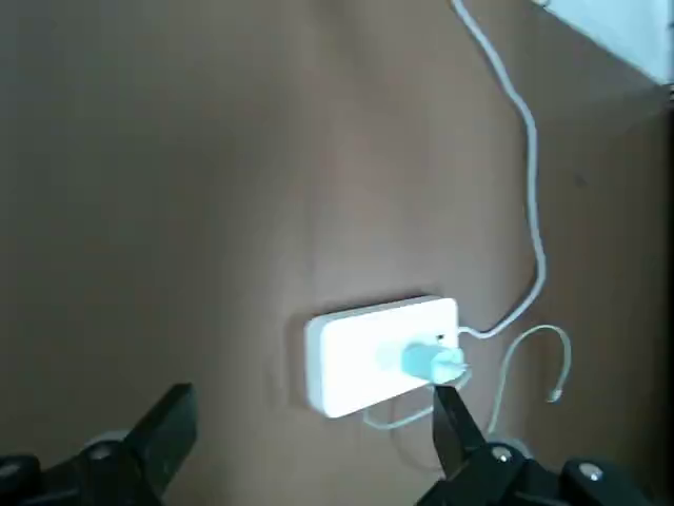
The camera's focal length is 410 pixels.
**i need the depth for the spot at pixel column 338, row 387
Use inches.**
14.1 in

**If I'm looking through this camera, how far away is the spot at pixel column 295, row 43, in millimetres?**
354 mm

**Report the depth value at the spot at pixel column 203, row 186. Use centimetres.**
30.6 cm

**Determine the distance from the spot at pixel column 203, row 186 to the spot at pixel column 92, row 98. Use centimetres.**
8.8 cm

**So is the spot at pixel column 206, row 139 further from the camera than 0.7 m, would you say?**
nope

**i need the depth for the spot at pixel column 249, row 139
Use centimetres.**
32.8 cm

